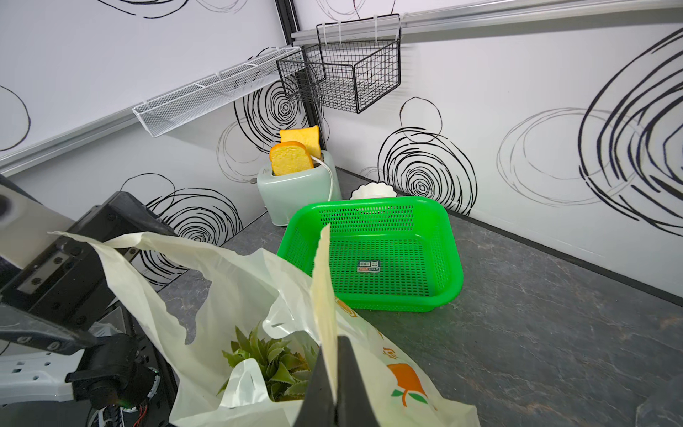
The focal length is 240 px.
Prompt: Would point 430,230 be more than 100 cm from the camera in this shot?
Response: nope

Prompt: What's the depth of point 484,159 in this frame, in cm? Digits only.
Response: 56

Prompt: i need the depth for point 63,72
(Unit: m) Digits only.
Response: 0.47

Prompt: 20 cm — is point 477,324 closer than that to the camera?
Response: nope

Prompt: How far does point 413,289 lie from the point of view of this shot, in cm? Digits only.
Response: 51

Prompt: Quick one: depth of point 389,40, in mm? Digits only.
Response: 513

